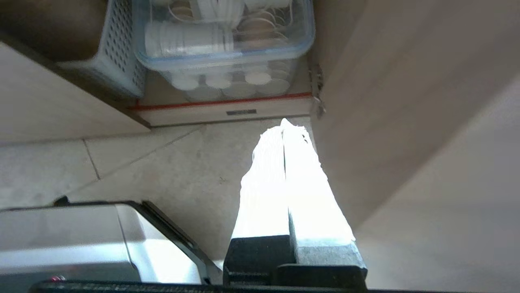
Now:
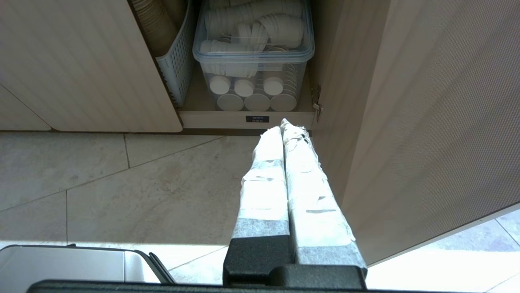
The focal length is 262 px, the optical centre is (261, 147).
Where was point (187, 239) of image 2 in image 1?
hidden
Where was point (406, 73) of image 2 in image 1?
[495, 259]
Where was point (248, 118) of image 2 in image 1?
[229, 112]
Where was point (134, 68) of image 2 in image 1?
[54, 95]
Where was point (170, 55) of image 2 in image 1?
[104, 50]
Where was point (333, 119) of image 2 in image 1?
[341, 142]
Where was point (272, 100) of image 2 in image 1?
[258, 86]
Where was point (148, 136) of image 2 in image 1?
[111, 134]
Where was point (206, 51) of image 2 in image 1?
[154, 50]
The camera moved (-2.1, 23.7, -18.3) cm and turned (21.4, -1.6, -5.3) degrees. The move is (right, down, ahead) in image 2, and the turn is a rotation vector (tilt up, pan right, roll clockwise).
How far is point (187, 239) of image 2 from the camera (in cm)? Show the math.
Match in image 1: hidden, so can't triangulate
Depth by eye ~ 71.8 cm
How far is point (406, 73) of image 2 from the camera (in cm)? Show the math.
Match in image 1: (495, 259)
Lens distortion: small
With the camera's turn undone = (495, 259) rotated by (-21.4, 1.6, 5.3) degrees = (567, 445)
Parallax in y = 445 - 73 = 372 px
Pixels from centre = 445 - 147 = 298 px
Depth = (focal length * move down - pixels from centre * move ahead) / parallax = (262 * 23.7 - 298 * (-18.3)) / 372 = (6209.4 - (-5453.4)) / 372 = 11662.8 / 372 = 31.4 cm
